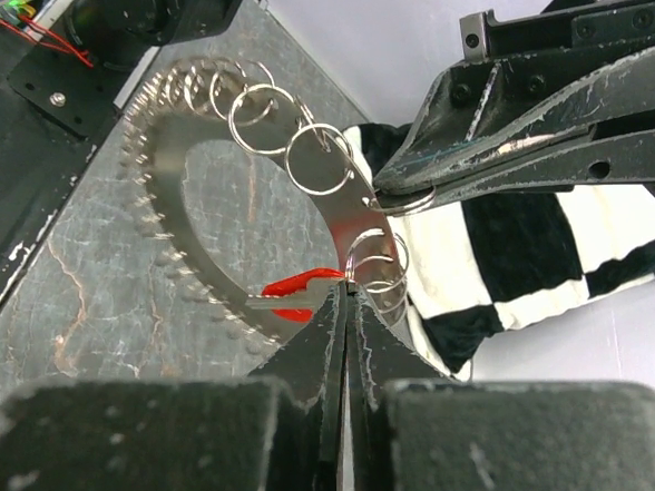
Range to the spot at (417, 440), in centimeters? I'd estimate 3.1 centimeters.
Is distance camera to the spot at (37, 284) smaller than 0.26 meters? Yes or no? no
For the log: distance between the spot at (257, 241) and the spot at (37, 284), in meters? They're about 0.226 meters apart.
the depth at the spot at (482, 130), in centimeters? The camera is 17.1 centimeters from the spot at (482, 130).
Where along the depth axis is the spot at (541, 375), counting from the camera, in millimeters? Roughly 805 millimeters from the viewpoint.
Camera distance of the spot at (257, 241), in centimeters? Maybe 54.4 centimeters.
